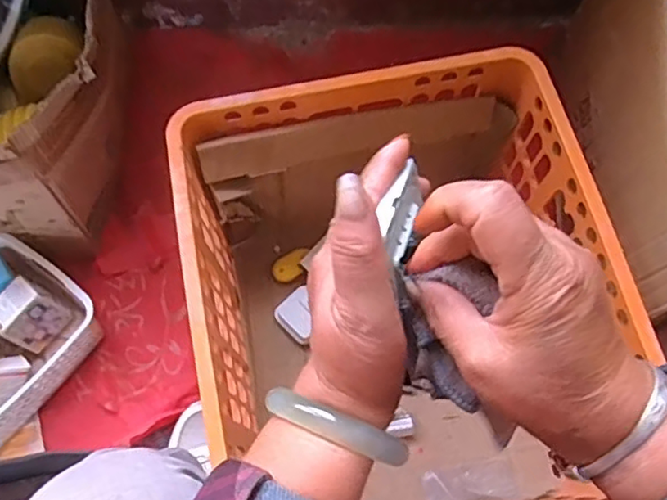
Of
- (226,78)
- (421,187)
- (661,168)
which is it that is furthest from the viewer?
(226,78)

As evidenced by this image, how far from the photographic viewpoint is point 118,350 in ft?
2.677

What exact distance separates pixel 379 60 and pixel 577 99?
341mm

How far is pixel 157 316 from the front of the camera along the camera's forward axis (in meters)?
0.838

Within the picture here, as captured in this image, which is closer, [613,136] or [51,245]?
[613,136]

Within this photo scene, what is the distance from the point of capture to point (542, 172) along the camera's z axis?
68.6cm

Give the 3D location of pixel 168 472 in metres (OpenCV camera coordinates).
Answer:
(-0.096, 0.129, 0.345)

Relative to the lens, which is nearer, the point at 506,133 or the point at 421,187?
the point at 421,187

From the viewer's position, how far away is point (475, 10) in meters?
0.985

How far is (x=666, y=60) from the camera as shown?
622 mm

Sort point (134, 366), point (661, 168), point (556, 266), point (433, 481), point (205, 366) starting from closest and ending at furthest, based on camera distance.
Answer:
point (556, 266) < point (205, 366) < point (661, 168) < point (433, 481) < point (134, 366)

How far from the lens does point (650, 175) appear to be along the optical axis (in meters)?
0.610

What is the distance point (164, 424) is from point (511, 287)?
642 mm

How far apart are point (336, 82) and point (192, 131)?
0.158 meters

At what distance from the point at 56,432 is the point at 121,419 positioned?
0.084 m

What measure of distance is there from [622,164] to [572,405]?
502 mm

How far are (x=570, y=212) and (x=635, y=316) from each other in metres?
0.124

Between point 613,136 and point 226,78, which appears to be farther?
point 226,78

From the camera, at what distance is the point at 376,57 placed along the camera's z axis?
3.397ft

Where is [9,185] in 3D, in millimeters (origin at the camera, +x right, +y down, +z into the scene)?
(-365, -72, 688)

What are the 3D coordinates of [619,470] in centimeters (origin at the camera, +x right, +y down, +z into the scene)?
(11.9, 9.2, 24.8)

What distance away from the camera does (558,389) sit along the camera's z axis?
23.5 cm

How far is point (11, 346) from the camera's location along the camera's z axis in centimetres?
78.1
